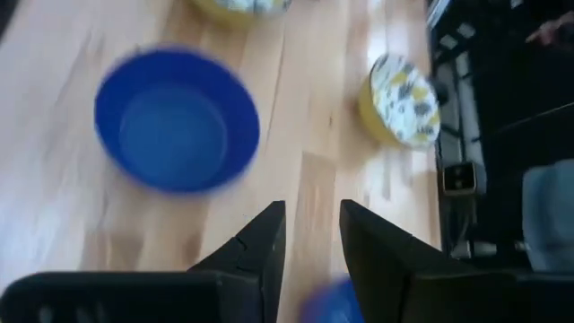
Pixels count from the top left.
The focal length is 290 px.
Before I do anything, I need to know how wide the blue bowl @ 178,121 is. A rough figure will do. Probably around 12 cm.
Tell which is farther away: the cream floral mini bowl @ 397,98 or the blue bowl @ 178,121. I'd go with the cream floral mini bowl.
